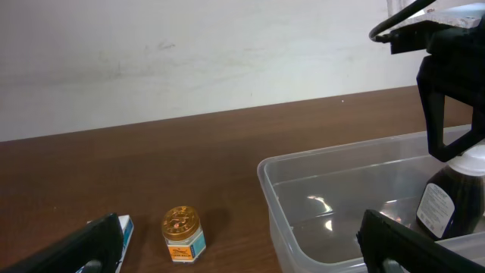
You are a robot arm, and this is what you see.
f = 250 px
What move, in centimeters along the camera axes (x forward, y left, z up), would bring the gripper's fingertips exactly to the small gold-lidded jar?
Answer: (15.1, 6.0, -6.1)
